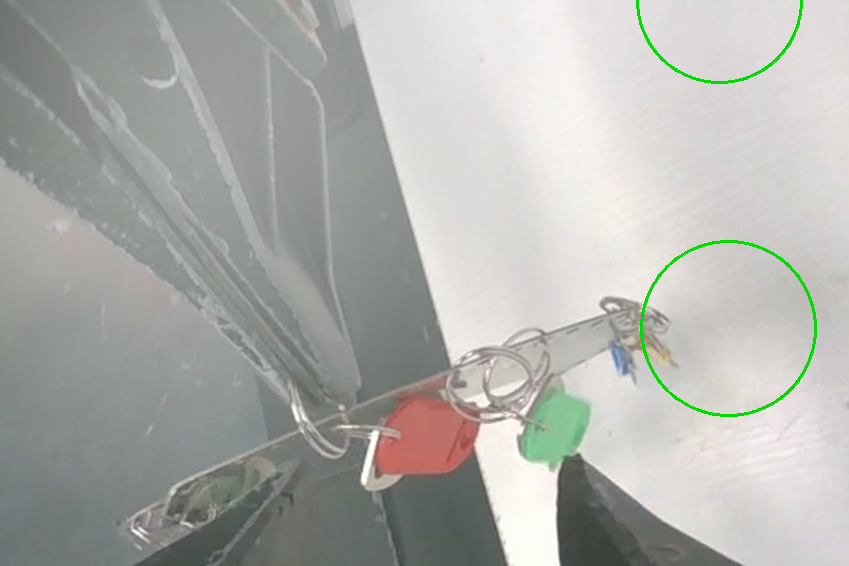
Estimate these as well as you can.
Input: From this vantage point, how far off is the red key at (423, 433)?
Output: Approximately 19.8 cm.
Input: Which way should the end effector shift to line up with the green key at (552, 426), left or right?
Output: Right for the green key at (552, 426).
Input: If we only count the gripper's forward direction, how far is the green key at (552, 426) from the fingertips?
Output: 4.8 cm forward.
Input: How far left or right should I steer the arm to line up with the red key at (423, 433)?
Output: Estimate: 0.3 cm to the left.
